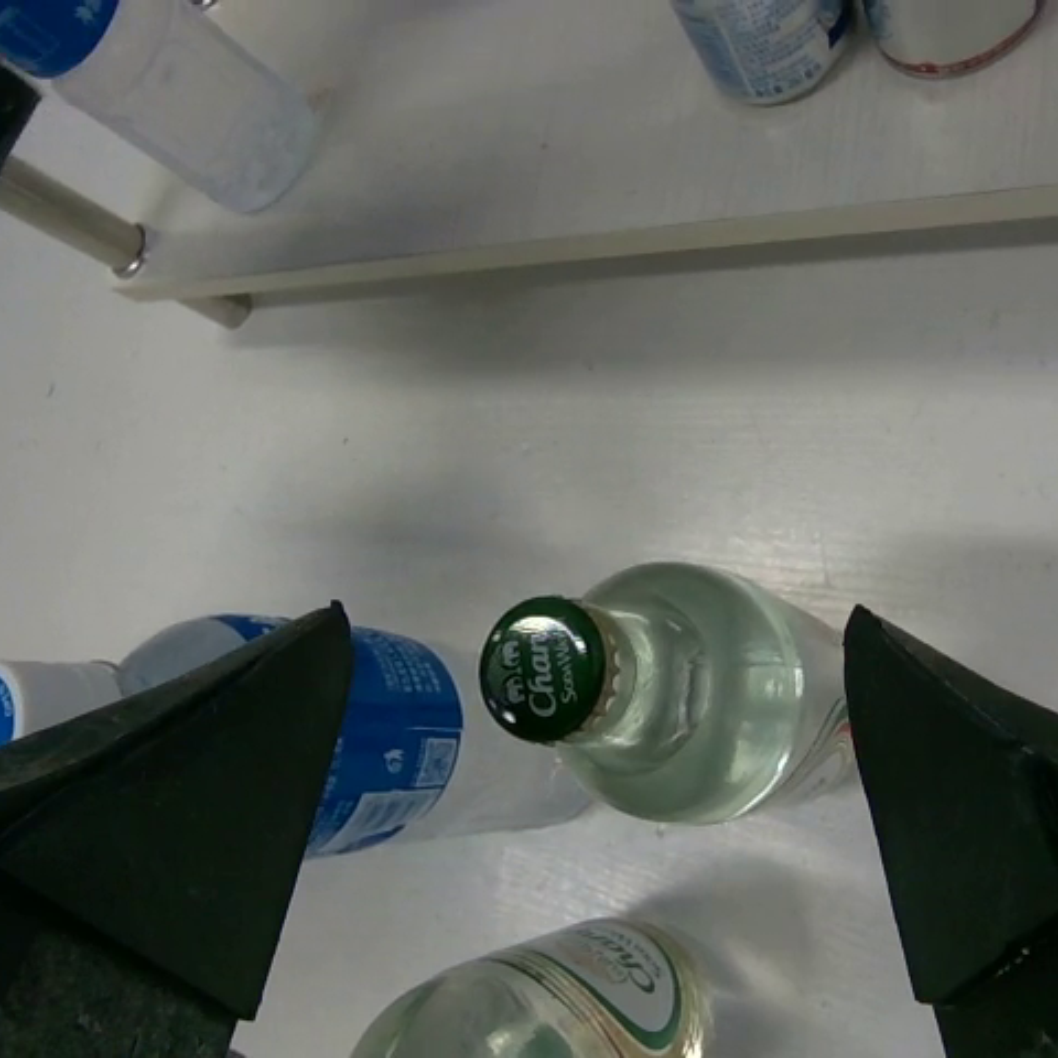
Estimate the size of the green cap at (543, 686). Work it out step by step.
Real size ≈ 2.6 cm
Edge pixels: (543, 598), (543, 741)
Apparent size = 741 − 598 = 143 px
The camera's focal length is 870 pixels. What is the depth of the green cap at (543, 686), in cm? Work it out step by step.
Depth = focal length × real size / apparent size = 870 × 2.6 / 143 = 15.8 cm
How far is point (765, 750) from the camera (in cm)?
19.2
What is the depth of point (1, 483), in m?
0.568
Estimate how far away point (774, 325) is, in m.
0.342
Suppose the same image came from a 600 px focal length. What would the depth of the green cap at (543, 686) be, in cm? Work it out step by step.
Depth = focal length × real size / apparent size = 600 × 2.6 / 143 = 10.9 cm
